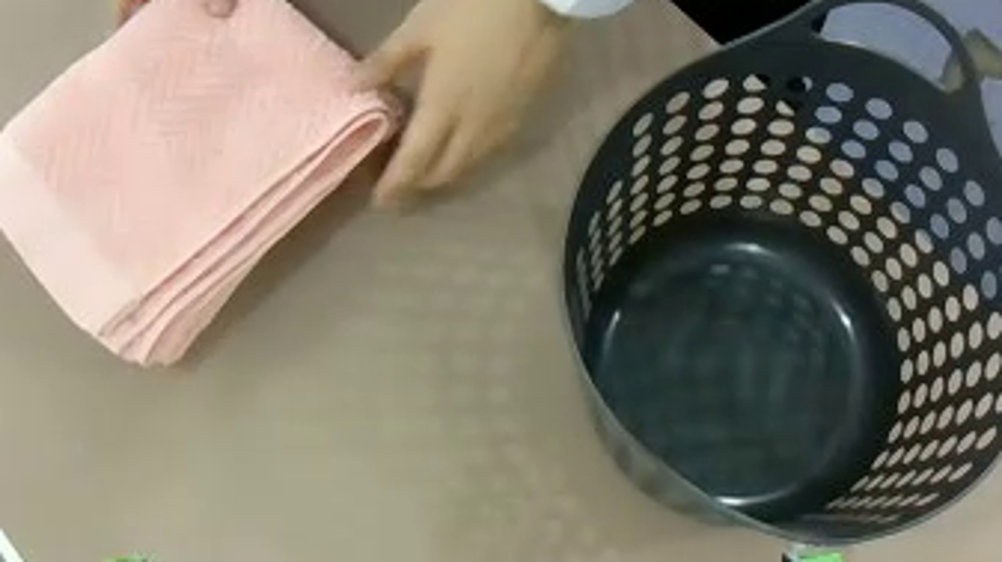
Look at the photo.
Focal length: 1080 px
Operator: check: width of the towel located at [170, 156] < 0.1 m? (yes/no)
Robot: No
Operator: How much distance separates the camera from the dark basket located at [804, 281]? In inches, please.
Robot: ~27 in
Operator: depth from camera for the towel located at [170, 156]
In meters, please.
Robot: ~0.67 m
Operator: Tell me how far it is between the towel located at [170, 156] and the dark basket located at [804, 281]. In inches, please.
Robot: ~16 in
